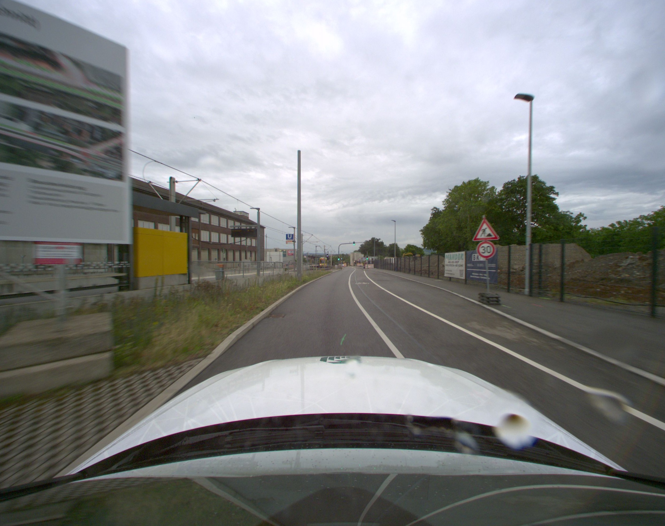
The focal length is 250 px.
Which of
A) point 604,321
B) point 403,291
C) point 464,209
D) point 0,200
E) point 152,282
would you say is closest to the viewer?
point 0,200

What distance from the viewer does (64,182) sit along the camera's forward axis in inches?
136

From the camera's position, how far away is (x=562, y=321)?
5588 mm

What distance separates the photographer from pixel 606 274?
1891 cm

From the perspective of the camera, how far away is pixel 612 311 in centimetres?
641

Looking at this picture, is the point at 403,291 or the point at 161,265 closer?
the point at 161,265

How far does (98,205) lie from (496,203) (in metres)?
69.7

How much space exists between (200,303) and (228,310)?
99cm

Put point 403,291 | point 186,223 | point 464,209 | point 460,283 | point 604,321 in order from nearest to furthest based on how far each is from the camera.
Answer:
point 604,321
point 186,223
point 403,291
point 460,283
point 464,209

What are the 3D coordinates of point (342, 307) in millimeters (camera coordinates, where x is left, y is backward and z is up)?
(-193, -8444, -1541)

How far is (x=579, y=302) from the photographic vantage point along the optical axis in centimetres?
781

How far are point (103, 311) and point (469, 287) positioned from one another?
14.6 meters

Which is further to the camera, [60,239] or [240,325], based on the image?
[240,325]

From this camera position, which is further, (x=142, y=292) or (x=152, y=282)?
(x=152, y=282)

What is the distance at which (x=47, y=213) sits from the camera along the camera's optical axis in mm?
3330

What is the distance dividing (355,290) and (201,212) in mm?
8225

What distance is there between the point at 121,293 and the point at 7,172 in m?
4.75

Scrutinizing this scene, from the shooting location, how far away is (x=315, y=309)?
8.27 meters

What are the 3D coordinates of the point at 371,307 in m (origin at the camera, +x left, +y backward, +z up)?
(-1.18, -8.51, -1.54)

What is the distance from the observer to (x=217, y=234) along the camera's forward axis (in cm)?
6670

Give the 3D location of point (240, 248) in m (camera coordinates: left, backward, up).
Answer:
(30.83, -78.96, 4.02)

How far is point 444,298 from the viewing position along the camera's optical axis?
9.89 meters

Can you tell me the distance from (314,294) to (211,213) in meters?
62.3
